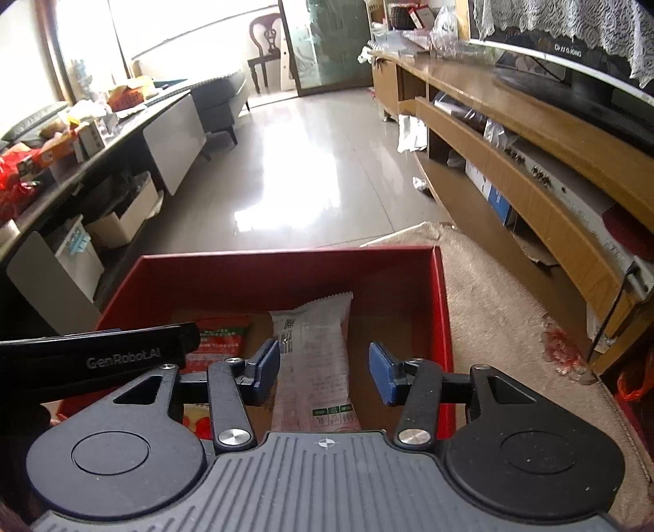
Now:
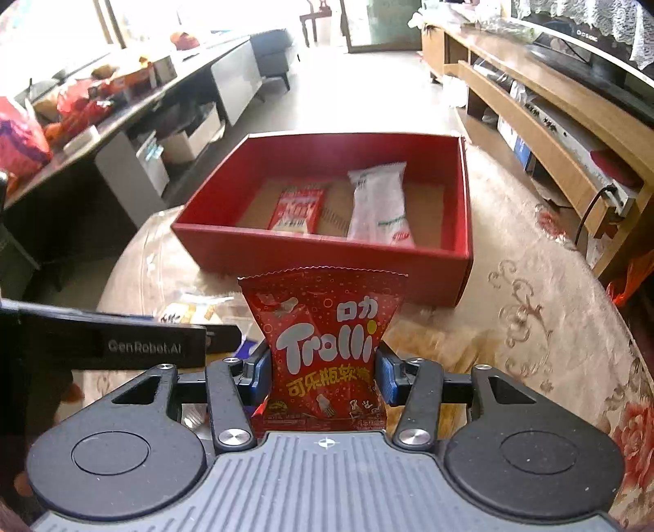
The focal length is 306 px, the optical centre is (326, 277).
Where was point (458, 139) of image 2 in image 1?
[432, 248]
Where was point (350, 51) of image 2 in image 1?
[300, 95]
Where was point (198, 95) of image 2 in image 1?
[131, 164]
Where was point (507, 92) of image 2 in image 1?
[480, 134]
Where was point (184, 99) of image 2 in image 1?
[117, 170]
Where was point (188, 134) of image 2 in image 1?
[119, 214]
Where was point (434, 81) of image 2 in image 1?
[389, 119]
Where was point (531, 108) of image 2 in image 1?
[514, 154]
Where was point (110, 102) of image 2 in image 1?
[37, 182]
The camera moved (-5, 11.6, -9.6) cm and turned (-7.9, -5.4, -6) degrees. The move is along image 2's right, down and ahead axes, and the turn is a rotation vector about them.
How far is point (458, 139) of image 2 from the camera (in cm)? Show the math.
In image 1: (432, 248)
Lens distortion: too large to triangulate
Depth by eye ≈ 29.3 cm
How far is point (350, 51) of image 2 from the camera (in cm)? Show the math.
In image 1: (300, 95)
Lens distortion: too large to triangulate
Depth by eye ≈ 202.7 cm
